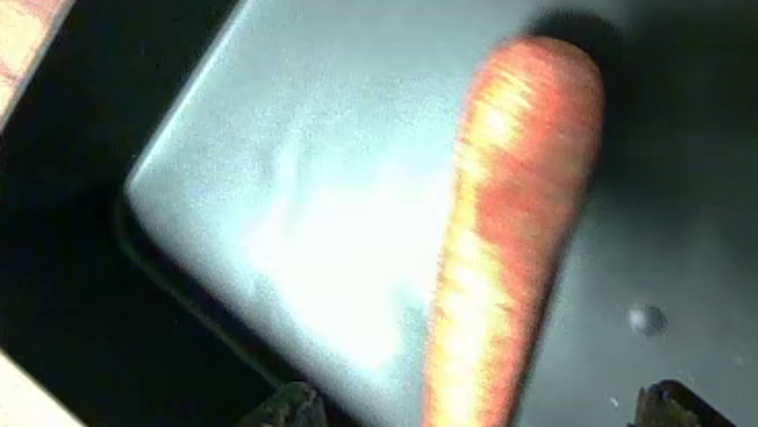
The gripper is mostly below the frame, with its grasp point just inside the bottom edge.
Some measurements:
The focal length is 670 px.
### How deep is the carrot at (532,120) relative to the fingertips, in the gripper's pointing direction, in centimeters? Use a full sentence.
The remaining forward travel before the fingers are even with the carrot at (532,120) is 4.6 cm.

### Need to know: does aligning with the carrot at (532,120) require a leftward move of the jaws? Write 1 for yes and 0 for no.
0

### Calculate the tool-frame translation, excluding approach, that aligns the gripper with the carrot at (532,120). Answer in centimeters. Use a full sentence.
The gripper should go 1.1 cm to the right and 2.8 cm up.

